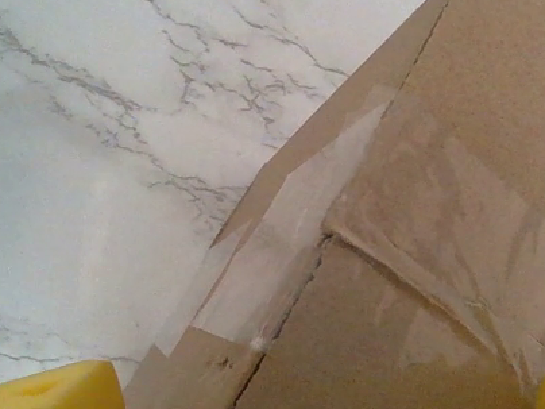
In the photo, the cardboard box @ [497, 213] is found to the right of the gripper.
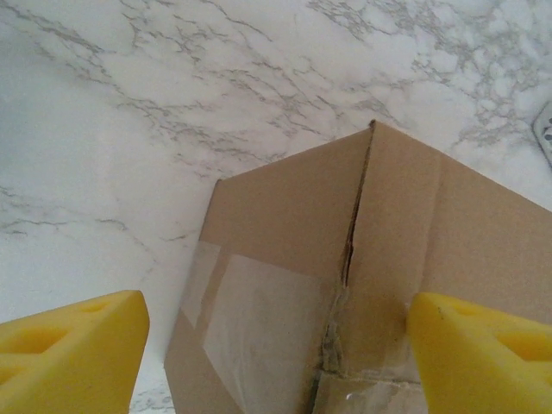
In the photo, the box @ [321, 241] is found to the right of the gripper.
